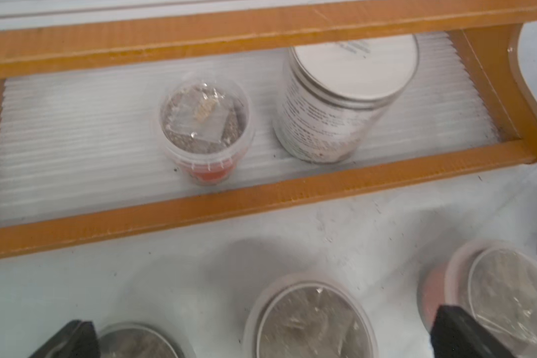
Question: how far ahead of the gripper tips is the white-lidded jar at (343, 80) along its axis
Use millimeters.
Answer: Estimated 133 mm.

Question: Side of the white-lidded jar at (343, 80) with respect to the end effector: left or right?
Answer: The white-lidded jar at (343, 80)? right.

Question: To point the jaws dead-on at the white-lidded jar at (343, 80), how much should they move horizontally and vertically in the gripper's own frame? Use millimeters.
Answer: Move the gripper 61 mm to the right and 27 mm up.

